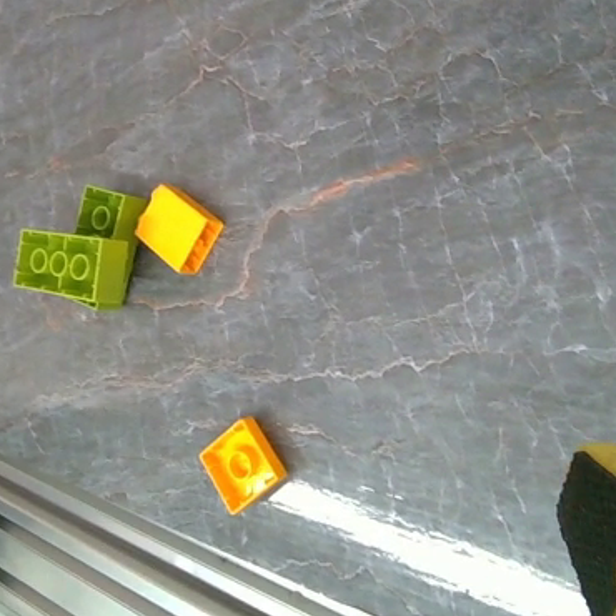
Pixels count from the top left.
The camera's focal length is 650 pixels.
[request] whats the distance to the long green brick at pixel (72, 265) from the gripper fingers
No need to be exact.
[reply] Approx. 25 cm.
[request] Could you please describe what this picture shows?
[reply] Green and orange toy building bricks lie on a grey, veined, marble-like surface, with a ridged metallic strip at the lower left and part of a dark and yellow object at the right edge.
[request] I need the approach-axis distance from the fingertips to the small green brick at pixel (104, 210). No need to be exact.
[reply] Approx. 26 cm.
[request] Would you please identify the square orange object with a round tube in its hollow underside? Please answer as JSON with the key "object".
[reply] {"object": "toy building brick"}
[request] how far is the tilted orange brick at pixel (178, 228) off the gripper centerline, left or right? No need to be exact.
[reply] 3 cm to the left.
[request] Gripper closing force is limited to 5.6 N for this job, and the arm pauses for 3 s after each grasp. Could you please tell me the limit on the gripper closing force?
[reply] The gripper closing force is limited to 5.6 N.
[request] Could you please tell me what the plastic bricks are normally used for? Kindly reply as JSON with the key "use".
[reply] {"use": "building toy structures by clicking them together"}
